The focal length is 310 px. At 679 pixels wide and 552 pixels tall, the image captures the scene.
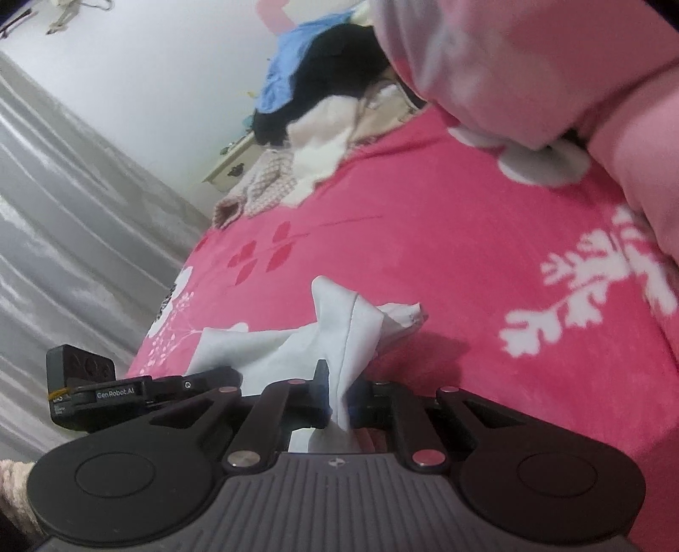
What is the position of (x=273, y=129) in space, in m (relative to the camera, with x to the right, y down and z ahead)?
(-0.121, -0.305, 0.528)

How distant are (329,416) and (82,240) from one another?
1634 millimetres

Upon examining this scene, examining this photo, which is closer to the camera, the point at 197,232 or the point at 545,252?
the point at 545,252

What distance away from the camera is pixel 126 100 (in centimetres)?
114.8

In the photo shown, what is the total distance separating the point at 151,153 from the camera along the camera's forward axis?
4.501 ft

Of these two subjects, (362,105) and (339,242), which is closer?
(339,242)

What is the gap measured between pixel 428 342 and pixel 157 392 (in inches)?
7.19

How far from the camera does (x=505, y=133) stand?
18.7 centimetres

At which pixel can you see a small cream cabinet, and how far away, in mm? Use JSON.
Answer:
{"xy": [231, 163], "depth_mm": 1356}

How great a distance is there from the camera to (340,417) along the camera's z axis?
93 millimetres

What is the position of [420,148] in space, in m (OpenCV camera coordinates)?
(0.094, -0.165, 0.329)

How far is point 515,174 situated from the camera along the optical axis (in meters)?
0.211

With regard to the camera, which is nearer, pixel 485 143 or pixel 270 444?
pixel 270 444

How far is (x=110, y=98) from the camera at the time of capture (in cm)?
110.6

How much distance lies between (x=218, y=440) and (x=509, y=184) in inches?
9.69

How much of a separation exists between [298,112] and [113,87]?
146.8 cm

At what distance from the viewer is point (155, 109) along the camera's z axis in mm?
1248

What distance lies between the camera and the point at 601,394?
0.095m
